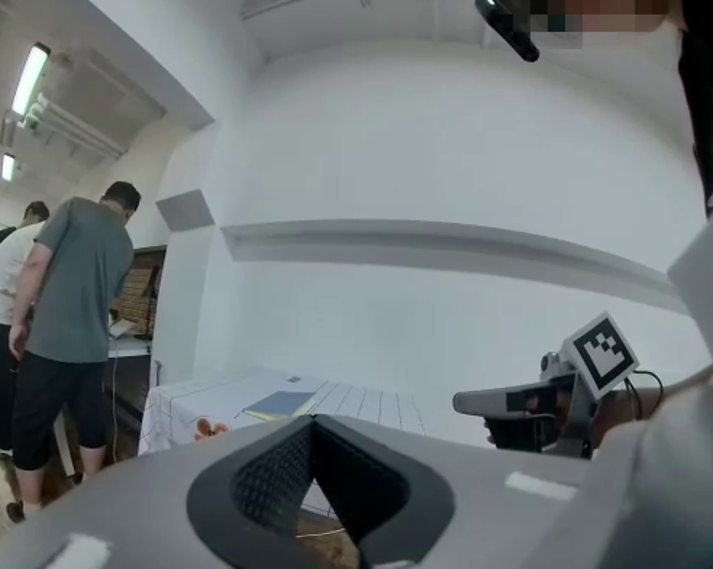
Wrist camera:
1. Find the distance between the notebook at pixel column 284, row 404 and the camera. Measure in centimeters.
The depth is 58.5 centimeters.
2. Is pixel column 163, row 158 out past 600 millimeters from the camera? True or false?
true
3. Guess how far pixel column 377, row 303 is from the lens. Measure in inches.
I'd estimate 40.3 inches.
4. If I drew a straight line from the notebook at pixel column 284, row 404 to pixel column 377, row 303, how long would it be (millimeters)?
They're about 610 millimeters apart.
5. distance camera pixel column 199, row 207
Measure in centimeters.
I'd estimate 95.7 centimeters.
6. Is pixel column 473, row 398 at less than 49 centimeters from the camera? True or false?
true
